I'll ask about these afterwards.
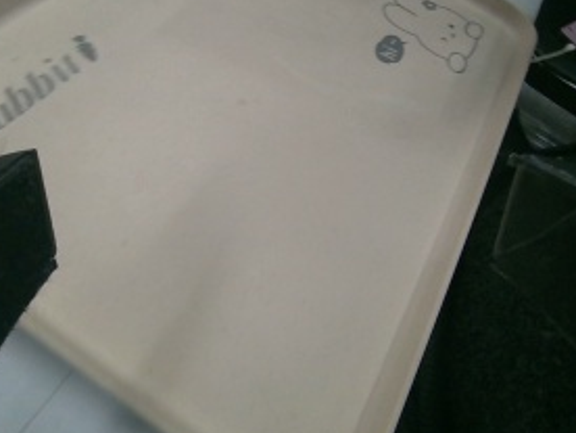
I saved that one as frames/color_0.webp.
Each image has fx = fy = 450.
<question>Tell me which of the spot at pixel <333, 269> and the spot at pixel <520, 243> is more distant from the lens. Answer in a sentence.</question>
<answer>Of the spot at pixel <333, 269> and the spot at pixel <520, 243>, the one with the larger depth is the spot at pixel <333, 269>.</answer>
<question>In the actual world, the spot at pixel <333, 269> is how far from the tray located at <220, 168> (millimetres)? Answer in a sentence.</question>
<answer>The vector from the spot at pixel <333, 269> to the tray located at <220, 168> has a length of 72 mm.</answer>
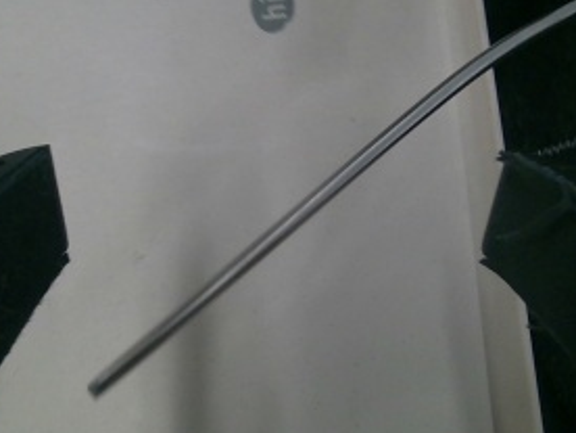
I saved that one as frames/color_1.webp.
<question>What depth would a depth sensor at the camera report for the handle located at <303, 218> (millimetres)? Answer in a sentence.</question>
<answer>Along the camera's viewing axis, the handle located at <303, 218> is 171 mm out.</answer>
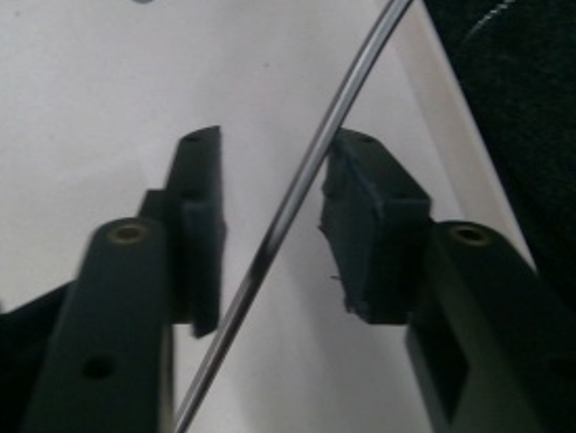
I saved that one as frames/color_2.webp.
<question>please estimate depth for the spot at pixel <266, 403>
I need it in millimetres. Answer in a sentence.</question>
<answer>Relative to the camera, the spot at pixel <266, 403> sits at a depth of 151 mm.</answer>
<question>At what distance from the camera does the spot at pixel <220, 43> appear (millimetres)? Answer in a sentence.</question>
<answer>The spot at pixel <220, 43> lies at roughly 159 mm from the camera.</answer>
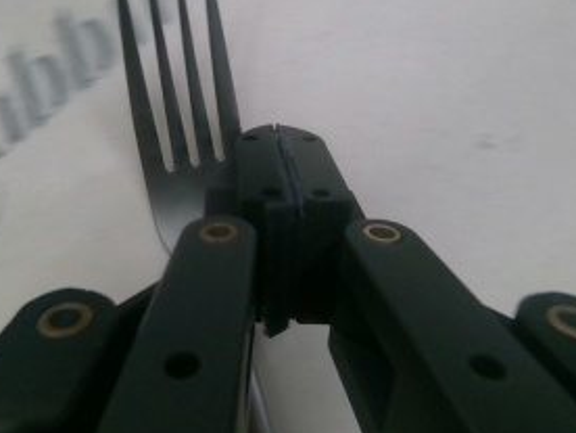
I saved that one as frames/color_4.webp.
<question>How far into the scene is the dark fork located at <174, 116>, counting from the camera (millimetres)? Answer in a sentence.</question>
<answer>The distance between the lens and the dark fork located at <174, 116> is 103 mm.</answer>
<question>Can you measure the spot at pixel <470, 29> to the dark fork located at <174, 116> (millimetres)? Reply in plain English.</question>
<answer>Straight-line distance, the spot at pixel <470, 29> to the dark fork located at <174, 116>: 81 mm.</answer>
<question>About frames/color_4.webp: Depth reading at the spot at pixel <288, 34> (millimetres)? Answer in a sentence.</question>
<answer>Along the camera's viewing axis, the spot at pixel <288, 34> is 110 mm out.</answer>
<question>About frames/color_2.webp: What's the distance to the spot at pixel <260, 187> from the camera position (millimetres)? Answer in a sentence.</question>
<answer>The photo places the spot at pixel <260, 187> at a depth of 156 mm.</answer>
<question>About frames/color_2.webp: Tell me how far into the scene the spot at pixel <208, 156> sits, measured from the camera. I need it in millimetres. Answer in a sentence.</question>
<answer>The z-distance from the camera to the spot at pixel <208, 156> is 95 mm.</answer>
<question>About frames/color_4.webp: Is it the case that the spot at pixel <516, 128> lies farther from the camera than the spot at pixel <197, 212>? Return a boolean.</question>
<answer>True</answer>
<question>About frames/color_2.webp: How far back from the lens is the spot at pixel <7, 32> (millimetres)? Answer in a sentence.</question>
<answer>Looking through the camera, the spot at pixel <7, 32> is about 159 mm away.</answer>
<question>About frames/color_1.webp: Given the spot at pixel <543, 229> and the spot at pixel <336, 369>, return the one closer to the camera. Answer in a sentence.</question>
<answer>Measured from the camera, the closer of the spot at pixel <543, 229> and the spot at pixel <336, 369> is the spot at pixel <543, 229>.</answer>
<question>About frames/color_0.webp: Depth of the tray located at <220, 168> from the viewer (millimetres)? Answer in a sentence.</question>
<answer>The estimated depth of the tray located at <220, 168> from the camera is 220 mm.</answer>
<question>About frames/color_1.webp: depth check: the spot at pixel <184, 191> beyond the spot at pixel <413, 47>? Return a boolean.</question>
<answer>False</answer>
